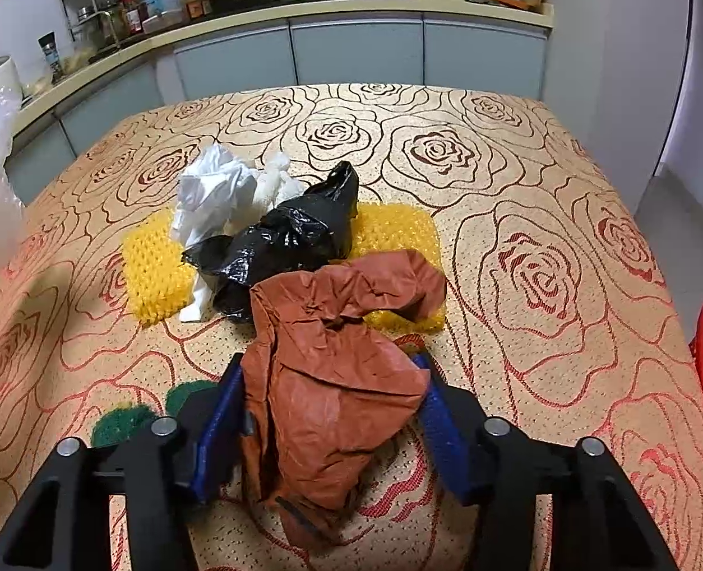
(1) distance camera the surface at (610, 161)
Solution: It's about 0.702 m away.
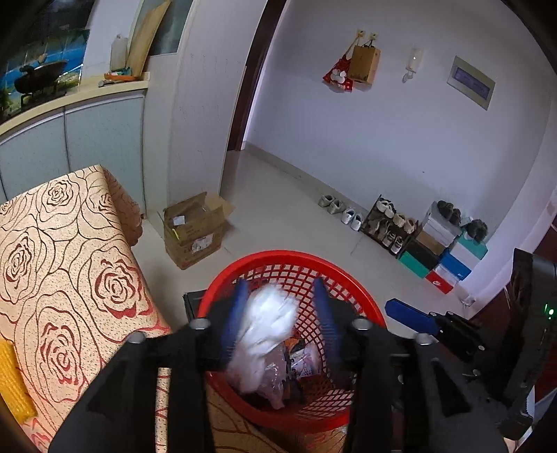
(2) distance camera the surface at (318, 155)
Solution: It's about 1.852 m away.
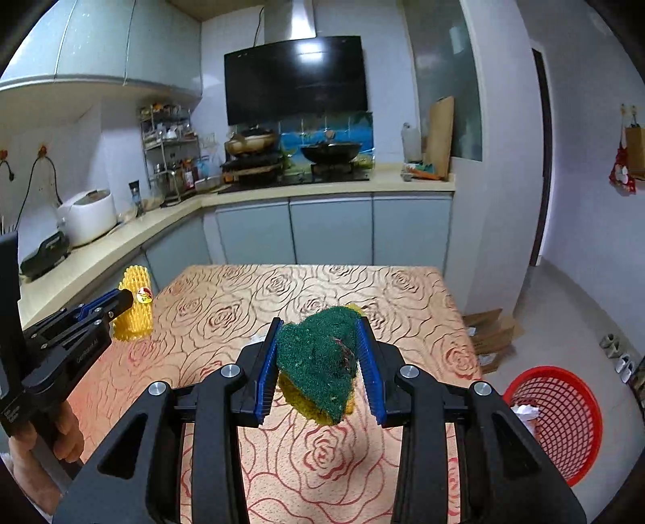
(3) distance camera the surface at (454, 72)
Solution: It's about 0.705 m away.
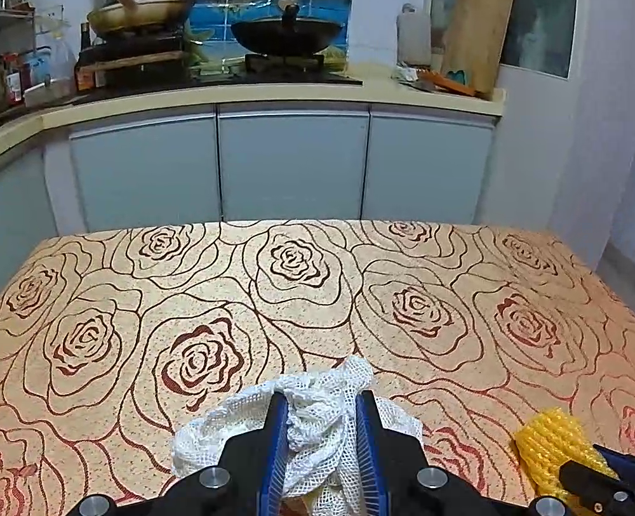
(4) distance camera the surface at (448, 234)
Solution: It's about 0.420 m away.
